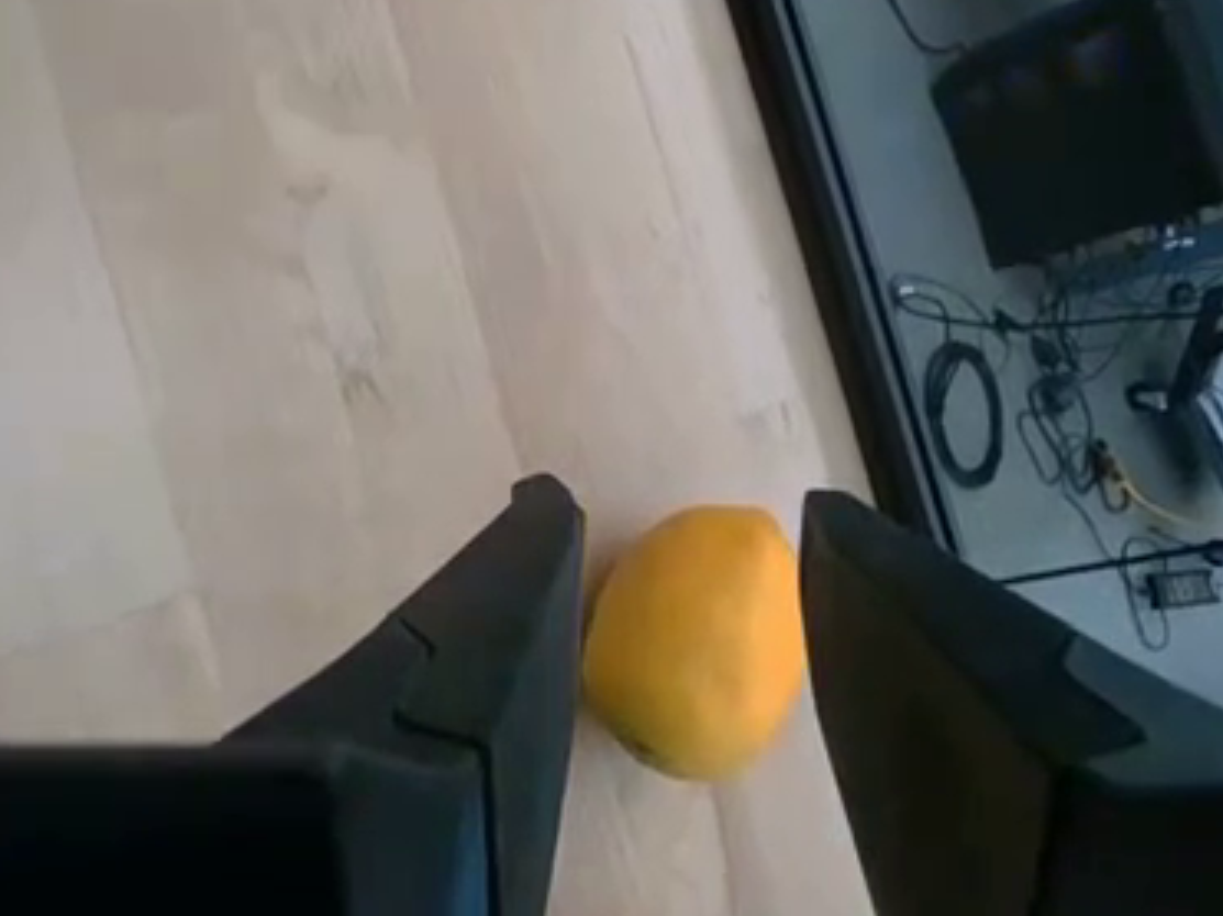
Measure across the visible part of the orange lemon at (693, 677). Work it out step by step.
Real size ≈ 6.9 cm
Opposite edges: (693, 505), (693, 779)
Size in pixels = 779 - 505 = 274 px
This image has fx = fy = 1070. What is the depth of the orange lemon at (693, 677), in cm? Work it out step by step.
Depth = focal length · real size / size in pixels = 1070 · 6.9 / 274 = 26.9 cm
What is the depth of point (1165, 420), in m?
2.811
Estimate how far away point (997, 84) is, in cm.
231.8
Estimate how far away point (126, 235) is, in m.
0.232
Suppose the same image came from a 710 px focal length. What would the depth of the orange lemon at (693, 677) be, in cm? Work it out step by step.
Depth = focal length · real size / size in pixels = 710 · 6.9 / 274 = 17.9 cm
